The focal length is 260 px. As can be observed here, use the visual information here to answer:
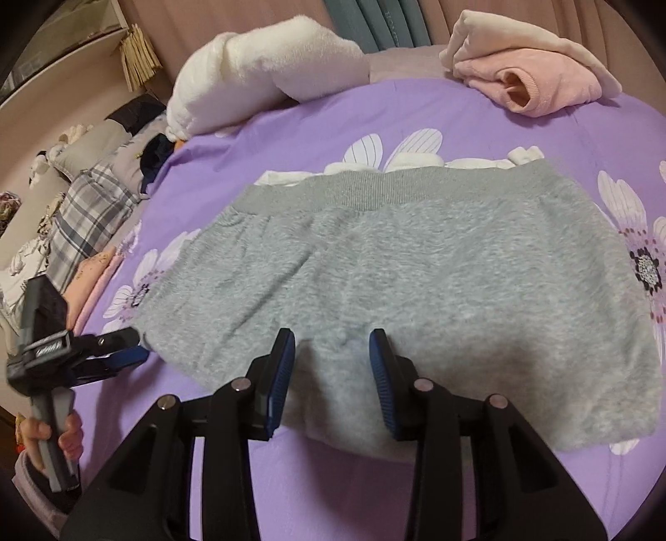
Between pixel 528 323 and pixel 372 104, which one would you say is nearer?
pixel 528 323

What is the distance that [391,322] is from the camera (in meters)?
0.130

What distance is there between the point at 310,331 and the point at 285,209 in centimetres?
14.4

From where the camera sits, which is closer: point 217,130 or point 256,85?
point 256,85

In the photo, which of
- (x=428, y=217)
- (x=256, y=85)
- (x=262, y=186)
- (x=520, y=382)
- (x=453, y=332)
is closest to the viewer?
(x=520, y=382)

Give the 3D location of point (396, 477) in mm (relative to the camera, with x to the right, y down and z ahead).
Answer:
(31, 102, 93)

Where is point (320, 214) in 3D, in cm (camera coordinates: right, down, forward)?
(-1.1, -4.6, 20.1)

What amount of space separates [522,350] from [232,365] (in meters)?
0.160

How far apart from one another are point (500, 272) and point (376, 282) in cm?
7.6

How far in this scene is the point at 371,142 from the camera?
0.952ft

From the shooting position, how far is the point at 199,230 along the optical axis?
34.3 cm

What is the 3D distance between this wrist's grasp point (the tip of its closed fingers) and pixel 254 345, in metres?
0.048

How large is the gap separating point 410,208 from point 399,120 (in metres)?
0.186

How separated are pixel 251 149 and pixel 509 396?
18.54 inches

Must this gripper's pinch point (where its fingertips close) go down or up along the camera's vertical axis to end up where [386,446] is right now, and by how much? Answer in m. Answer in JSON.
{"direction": "down", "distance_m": 0.044}

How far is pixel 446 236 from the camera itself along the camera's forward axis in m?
0.158

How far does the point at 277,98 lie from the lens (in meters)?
0.375

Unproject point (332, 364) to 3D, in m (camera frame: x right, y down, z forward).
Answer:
(-0.001, 0.047, 0.123)

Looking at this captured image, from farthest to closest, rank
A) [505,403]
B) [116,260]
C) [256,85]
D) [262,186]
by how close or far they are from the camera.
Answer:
[116,260] → [256,85] → [262,186] → [505,403]

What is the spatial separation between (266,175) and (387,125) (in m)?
0.171

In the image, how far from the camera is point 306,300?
144 millimetres

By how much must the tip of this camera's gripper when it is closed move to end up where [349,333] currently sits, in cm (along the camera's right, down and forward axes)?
(0.7, -0.4, 0.2)

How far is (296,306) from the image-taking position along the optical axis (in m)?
0.143

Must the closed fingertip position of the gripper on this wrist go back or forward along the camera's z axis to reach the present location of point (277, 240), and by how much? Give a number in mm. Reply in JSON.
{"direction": "forward", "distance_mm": 53}

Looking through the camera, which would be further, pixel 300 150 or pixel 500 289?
pixel 300 150

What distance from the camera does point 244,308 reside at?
0.500 feet

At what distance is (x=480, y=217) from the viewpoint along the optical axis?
0.516 ft
